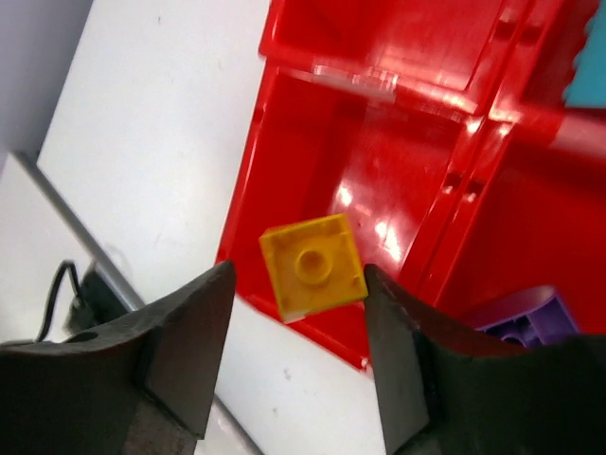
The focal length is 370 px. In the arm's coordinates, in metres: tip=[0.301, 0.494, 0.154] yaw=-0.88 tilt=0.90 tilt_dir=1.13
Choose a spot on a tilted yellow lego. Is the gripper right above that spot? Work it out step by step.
Tilted yellow lego: at (312, 266)
Where the gripper would land: (297, 271)
Gap right in the picture ≈ 0.013 m
Gap up in the picture ≈ 0.005 m
Picture right, in the arm's axes = (cos(yaw), sin(yaw)) = (cos(-0.88), sin(-0.88)) = (0.637, -0.771)
Picture up, in the arm's axes = (-sin(yaw), cos(yaw)) = (0.771, 0.637)
Move = gap right × picture right + gap up × picture up = 0.013 × (0.637, -0.771) + 0.005 × (0.771, 0.637) = (0.012, -0.007) m
Goal = tip + move = (0.301, 0.494) + (0.012, -0.007) = (0.313, 0.487) m
Length of the move = √(0.012² + (-0.007)²) = 0.014 m
Lined up (within 0.02 m)? 0.014 < 0.02, so yes
